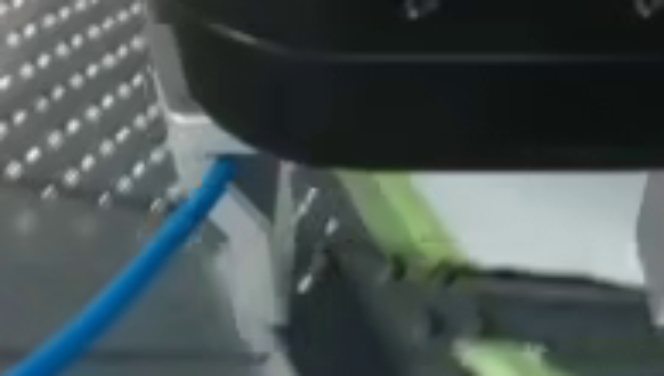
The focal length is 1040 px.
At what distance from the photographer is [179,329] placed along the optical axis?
32.7 cm

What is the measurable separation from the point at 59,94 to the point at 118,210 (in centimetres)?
6.6

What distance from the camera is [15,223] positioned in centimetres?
32.8

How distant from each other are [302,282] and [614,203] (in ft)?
1.009

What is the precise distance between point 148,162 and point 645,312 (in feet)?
0.904

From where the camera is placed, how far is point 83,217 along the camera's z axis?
0.347m

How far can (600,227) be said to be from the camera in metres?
0.578

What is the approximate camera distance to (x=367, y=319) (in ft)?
1.242

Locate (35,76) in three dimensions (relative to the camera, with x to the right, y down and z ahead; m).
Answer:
(-0.110, -0.041, 0.400)

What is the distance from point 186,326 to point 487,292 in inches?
6.53

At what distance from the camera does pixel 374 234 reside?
0.436 meters

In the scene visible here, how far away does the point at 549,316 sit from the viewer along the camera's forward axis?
46.5 cm

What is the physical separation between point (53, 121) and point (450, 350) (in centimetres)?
16.9

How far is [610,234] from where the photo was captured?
22.85 inches

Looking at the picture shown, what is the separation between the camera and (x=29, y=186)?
1.137 feet

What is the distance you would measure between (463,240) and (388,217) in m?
0.044

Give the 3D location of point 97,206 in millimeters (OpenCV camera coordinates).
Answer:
(-79, 7, 356)

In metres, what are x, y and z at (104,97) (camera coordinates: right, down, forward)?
(-0.088, -0.035, 0.414)
